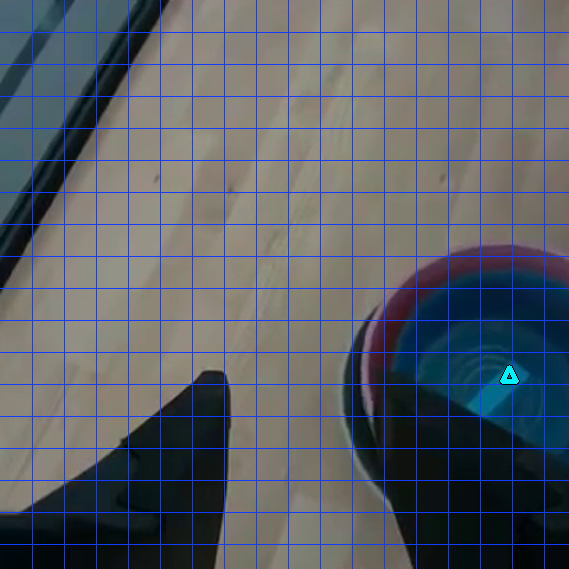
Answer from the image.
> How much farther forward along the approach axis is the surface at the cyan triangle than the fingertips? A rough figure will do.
21 centimetres
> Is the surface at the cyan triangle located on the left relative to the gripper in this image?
no
